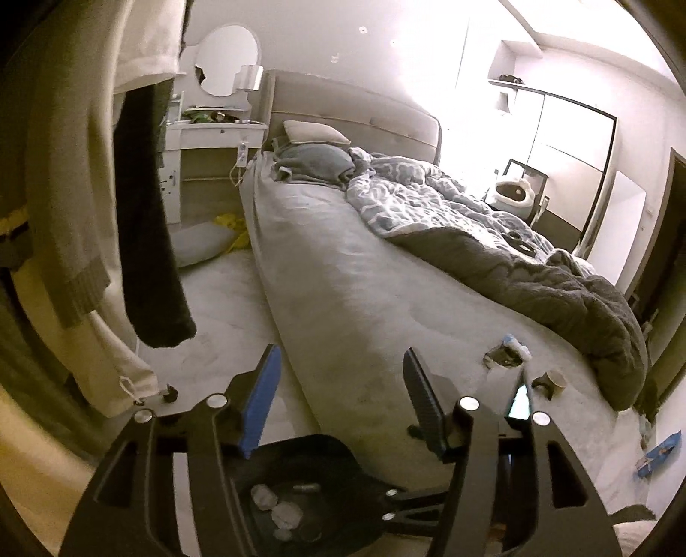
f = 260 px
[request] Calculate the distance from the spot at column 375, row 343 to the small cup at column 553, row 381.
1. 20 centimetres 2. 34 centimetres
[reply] 2
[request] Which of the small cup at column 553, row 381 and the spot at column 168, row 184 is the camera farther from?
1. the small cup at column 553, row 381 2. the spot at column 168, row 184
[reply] 2
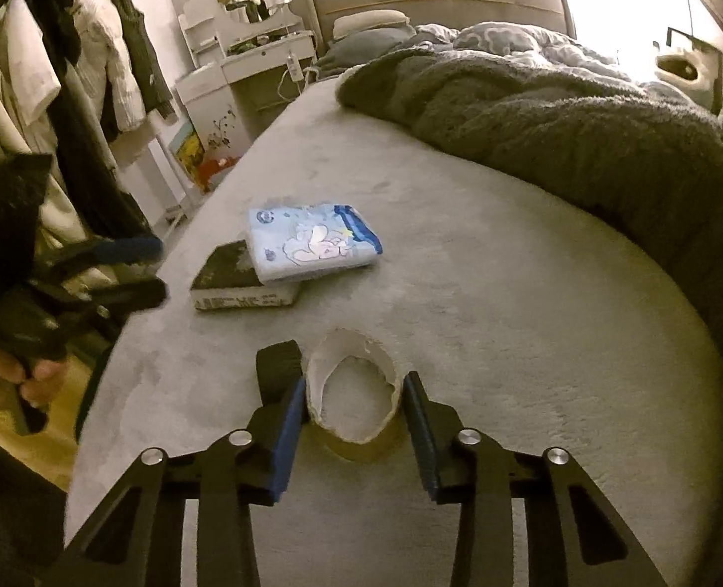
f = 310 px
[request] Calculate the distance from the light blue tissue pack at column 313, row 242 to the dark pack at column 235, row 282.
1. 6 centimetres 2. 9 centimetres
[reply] 1
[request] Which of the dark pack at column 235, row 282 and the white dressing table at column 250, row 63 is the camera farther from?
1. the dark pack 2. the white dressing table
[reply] 2
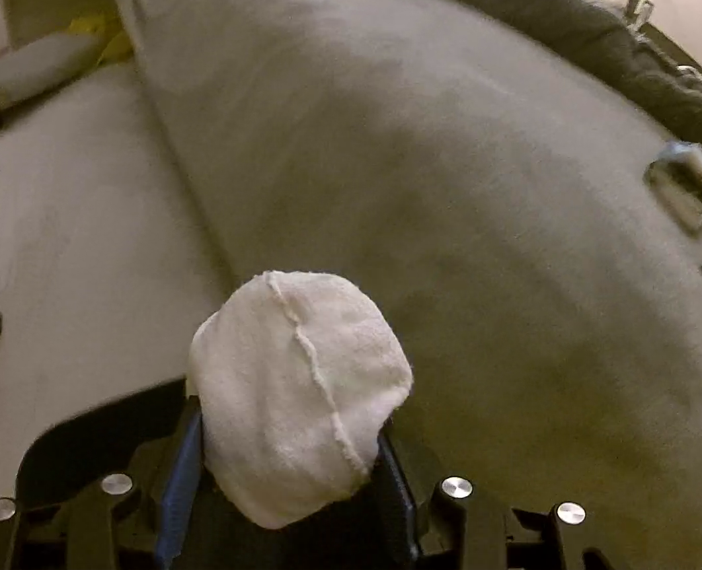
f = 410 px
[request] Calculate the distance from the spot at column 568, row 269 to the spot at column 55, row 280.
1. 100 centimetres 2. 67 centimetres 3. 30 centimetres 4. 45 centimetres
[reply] 2
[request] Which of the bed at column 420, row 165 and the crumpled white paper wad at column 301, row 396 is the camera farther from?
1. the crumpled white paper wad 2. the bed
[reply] 2
